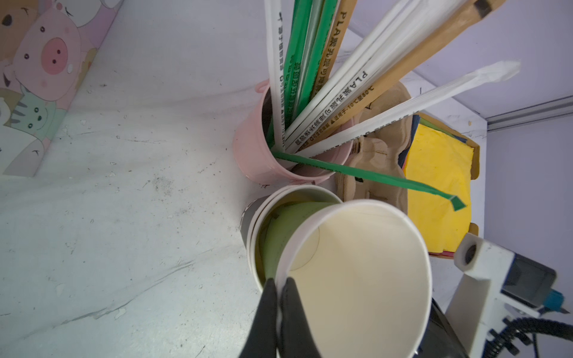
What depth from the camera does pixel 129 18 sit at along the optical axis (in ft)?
0.731

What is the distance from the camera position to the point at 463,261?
0.181 meters

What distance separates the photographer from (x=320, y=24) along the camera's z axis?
131 millimetres

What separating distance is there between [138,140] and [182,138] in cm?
4.4

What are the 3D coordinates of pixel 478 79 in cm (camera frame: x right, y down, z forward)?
(13.3, -6.1, 13.5)

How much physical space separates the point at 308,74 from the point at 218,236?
0.636 ft

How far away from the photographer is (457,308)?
18.2 centimetres

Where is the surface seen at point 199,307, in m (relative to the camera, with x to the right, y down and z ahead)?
(-0.095, 0.141, 0.232)

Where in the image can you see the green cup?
(291,229)

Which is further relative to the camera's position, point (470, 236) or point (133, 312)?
point (133, 312)

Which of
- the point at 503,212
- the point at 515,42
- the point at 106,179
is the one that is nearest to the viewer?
the point at 106,179

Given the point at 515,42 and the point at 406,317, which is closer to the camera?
the point at 406,317

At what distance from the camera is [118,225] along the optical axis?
207 mm

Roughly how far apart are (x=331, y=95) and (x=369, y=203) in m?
0.107

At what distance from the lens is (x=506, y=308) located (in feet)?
0.531

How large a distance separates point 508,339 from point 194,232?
0.301m

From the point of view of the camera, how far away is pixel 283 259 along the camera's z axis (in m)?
0.091

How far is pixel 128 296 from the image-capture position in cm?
20.6
